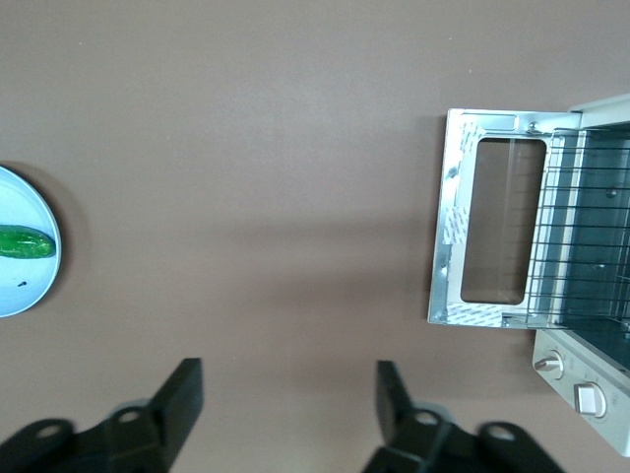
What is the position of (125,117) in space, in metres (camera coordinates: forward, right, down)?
(0.517, -0.266, -0.164)

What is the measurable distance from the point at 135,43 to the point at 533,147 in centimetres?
55.5

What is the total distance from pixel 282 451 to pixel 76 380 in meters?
0.346

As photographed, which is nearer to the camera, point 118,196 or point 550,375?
point 550,375

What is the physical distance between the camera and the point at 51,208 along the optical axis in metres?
0.542

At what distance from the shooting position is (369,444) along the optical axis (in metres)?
0.608

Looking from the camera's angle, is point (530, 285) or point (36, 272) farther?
point (36, 272)

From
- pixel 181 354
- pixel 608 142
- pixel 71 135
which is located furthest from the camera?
pixel 181 354

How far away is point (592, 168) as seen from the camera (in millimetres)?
453

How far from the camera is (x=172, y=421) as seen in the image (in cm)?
11.5

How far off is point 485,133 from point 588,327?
292mm

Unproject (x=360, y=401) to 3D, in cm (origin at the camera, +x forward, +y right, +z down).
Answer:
(59.3, 6.5, 25.8)

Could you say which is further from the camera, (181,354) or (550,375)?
(181,354)

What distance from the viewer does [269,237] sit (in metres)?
0.546

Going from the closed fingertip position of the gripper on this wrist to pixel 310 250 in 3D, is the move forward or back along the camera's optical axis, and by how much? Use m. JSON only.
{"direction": "forward", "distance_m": 0.394}

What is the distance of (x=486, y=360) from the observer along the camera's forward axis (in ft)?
1.898

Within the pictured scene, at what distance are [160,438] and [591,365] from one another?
0.484m

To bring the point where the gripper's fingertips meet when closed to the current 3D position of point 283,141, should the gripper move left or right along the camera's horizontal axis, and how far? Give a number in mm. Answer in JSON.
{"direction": "left", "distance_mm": 39}

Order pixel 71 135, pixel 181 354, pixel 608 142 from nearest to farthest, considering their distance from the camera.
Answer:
pixel 608 142 < pixel 71 135 < pixel 181 354

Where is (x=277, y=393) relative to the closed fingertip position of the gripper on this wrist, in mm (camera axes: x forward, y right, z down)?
(437, -57, 192)

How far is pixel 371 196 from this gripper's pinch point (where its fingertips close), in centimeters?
40.3

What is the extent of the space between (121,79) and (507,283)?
61.4cm

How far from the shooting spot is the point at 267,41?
0.497m

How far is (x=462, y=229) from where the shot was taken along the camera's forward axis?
0.508 metres

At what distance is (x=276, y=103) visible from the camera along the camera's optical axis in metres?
0.512

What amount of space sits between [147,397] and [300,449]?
0.259 meters

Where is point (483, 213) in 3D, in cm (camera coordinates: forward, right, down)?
(53.6, 23.3, -3.4)
